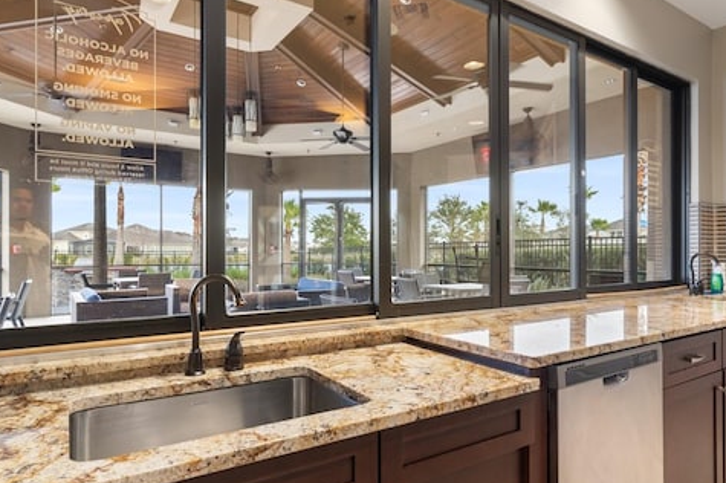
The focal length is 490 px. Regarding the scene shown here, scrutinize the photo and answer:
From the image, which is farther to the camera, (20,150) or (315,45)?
(315,45)

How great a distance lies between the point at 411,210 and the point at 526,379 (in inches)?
85.0

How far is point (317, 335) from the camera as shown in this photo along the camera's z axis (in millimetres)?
1784

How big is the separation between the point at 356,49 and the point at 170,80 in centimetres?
123

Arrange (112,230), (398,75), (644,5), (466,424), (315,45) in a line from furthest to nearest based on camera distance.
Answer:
1. (315,45)
2. (644,5)
3. (398,75)
4. (112,230)
5. (466,424)

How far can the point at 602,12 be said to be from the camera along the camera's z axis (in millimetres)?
2680

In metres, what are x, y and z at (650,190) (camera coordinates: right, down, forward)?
(2.10, -0.37, 3.42)

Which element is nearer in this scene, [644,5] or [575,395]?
[575,395]

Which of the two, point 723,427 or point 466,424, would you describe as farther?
point 723,427

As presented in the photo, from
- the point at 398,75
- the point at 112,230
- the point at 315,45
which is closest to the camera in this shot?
the point at 112,230

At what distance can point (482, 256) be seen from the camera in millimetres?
2573

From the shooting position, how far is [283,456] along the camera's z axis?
1045 mm

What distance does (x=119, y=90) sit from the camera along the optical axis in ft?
5.43

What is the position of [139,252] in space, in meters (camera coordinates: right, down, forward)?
(-0.87, 0.04, 2.03)

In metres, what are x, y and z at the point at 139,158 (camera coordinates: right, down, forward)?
(-0.74, -0.28, 1.71)

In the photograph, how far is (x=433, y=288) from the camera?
124 inches

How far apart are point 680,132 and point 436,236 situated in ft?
6.62

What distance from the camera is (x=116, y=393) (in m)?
1.37

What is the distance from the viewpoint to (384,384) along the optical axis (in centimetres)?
139

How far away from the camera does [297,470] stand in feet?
3.49

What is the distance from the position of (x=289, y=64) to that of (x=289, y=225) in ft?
7.42

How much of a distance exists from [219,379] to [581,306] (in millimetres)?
1939

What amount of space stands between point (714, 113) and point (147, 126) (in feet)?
12.7
